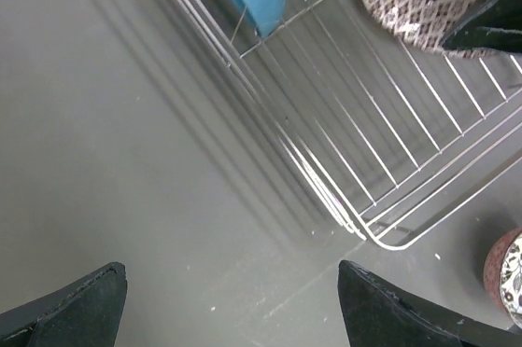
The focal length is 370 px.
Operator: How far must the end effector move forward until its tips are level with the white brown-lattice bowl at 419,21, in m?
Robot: about 0.212 meters
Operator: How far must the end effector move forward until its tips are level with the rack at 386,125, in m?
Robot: about 0.248 meters
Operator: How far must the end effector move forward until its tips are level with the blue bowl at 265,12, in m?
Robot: about 0.234 meters
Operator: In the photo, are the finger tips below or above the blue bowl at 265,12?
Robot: below
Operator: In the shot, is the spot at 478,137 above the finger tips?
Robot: yes
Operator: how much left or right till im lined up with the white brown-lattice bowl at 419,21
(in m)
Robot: right 0.142 meters
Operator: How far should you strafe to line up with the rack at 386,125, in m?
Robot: right 0.165 meters
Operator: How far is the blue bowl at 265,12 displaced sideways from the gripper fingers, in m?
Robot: right 0.027 meters
